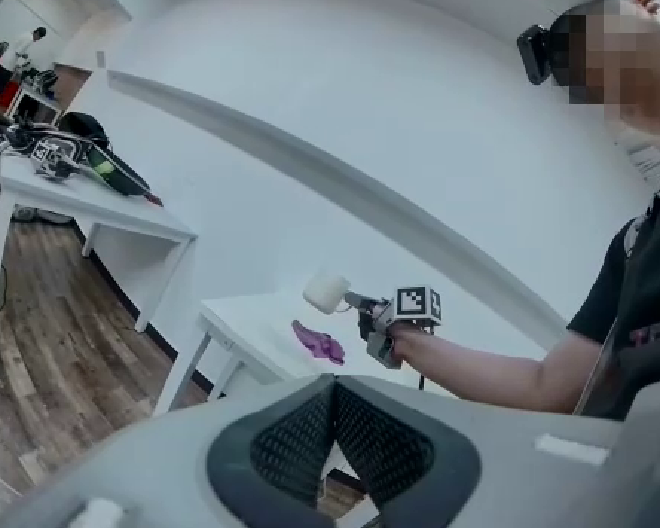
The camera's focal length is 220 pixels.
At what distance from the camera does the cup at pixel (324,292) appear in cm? ~49 centimetres
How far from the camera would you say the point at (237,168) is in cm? ~121 centimetres
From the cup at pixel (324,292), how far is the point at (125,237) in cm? ~161 centimetres
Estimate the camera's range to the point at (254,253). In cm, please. ~116 centimetres
